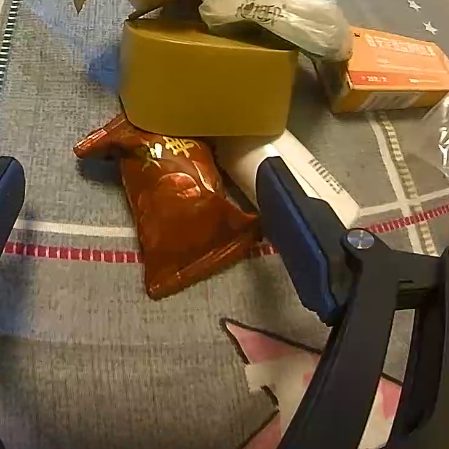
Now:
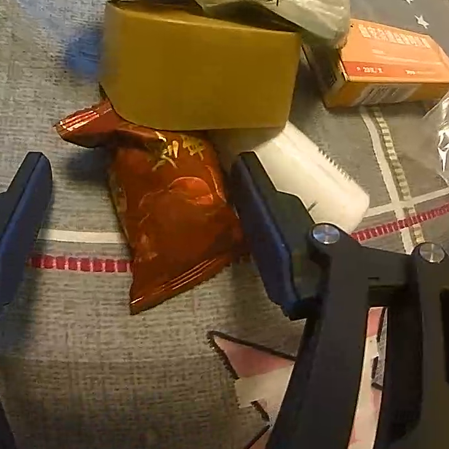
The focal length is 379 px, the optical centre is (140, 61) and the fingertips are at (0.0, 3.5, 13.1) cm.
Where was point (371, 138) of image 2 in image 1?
[377, 141]
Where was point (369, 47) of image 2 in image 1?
[375, 56]
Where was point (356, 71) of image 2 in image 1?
[361, 80]
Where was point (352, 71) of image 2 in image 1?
[357, 80]
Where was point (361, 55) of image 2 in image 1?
[366, 64]
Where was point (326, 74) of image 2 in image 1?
[332, 83]
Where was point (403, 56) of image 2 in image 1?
[407, 64]
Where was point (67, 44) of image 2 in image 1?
[91, 60]
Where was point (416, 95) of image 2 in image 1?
[420, 101]
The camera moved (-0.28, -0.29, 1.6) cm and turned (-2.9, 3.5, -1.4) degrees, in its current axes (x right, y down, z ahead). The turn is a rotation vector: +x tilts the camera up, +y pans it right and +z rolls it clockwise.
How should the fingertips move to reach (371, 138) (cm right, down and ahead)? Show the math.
Same point in image 1: (377, 141)
Lens distortion: too large to triangulate
Depth ≈ 16.3 cm
Right of the camera ≈ 11.6 cm
Down from the camera ≈ 3.9 cm
From the fingertips = (right, down, depth) − fingertips = (11.6, 3.9, 16.3) − (0.0, 3.5, 13.1) = (11.6, 0.4, 3.2) cm
Between the fingers? no
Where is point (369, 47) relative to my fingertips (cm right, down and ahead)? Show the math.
Same point in image 1: (375, 56)
Lens distortion: noticeable, but triangulation still works here
With the camera's turn undone = (375, 56) rotated by (2.9, -3.5, 1.4) degrees = (345, 43)
Disparity in x = 345 − 369 = -24 px
Pixels from centre = 345 − 140 = 205 px
Depth = (focal length × move right − pixels from centre × move ahead) ÷ disparity = (379 × (-0.28) − 205 × 1.6) ÷ (-24) = (-106.12 − 328) ÷ (-24) = -434.12 ÷ (-24) = 18.1 cm
Right of the camera ≈ 12.6 cm
Down from the camera ≈ -0.8 cm
From the fingertips = (right, down, depth) − fingertips = (12.6, -0.8, 18.1) − (0.0, 3.5, 13.1) = (12.6, -4.3, 5.0) cm
Between the fingers? no
